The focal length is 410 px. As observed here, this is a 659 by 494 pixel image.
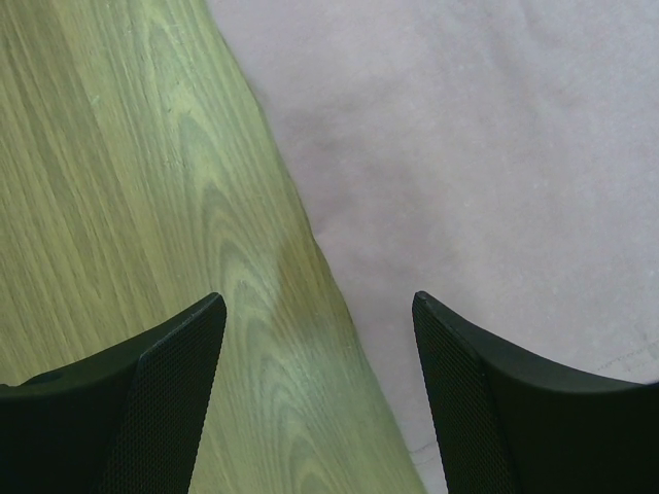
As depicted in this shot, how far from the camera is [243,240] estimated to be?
0.201m

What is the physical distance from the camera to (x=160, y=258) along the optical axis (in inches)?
8.06

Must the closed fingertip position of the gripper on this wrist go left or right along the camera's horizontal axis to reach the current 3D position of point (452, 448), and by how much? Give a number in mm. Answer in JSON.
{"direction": "right", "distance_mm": 38}

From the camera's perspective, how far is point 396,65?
0.610 ft

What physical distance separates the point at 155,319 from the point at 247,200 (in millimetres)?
79

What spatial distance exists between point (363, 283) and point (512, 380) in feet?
0.423

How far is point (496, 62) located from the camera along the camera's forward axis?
183mm

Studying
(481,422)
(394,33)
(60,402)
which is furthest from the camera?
(394,33)

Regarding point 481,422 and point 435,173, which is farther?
point 435,173

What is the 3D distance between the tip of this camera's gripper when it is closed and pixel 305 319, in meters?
0.057

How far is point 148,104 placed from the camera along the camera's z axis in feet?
0.644

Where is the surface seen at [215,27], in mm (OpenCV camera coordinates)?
(-55, -105, 190)

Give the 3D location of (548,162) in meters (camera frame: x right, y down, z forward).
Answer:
(0.101, -0.041, 0.187)

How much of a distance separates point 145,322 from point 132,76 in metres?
0.123

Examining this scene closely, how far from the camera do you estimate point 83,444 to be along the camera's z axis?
0.221 ft

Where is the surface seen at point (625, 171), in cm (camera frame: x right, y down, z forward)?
(13.6, -3.6, 18.5)

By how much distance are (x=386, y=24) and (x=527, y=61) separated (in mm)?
66

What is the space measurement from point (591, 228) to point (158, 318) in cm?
21.8

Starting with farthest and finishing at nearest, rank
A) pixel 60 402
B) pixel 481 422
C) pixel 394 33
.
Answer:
pixel 394 33 > pixel 481 422 > pixel 60 402

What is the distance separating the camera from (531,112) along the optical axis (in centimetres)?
18.5

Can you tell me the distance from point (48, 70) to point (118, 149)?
0.052 metres

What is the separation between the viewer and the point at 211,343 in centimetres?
13.6

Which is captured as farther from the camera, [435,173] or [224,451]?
[224,451]

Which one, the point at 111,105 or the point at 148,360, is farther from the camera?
the point at 111,105

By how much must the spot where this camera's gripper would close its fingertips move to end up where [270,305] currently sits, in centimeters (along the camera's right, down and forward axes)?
(-2.5, 0.8, 5.4)

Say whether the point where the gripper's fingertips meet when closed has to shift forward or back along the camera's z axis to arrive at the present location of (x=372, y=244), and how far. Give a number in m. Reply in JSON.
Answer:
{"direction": "forward", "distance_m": 0.047}

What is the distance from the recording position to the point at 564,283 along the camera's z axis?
193 millimetres
